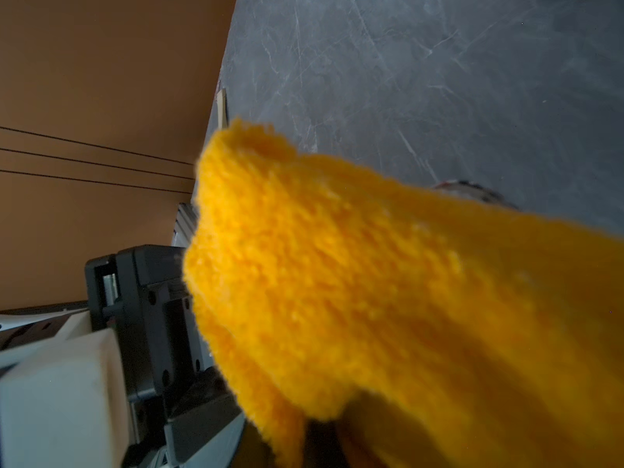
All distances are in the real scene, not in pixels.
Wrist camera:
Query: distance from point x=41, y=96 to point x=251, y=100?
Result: 36.4 cm
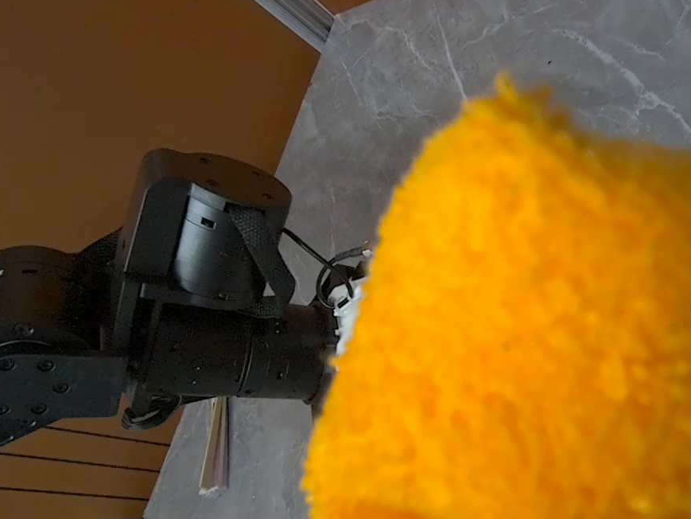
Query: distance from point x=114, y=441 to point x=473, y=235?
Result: 83.0 cm
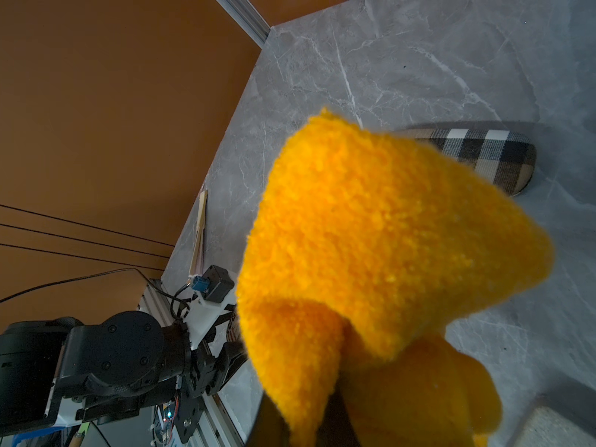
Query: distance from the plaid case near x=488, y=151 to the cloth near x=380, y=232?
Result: 24.4 cm
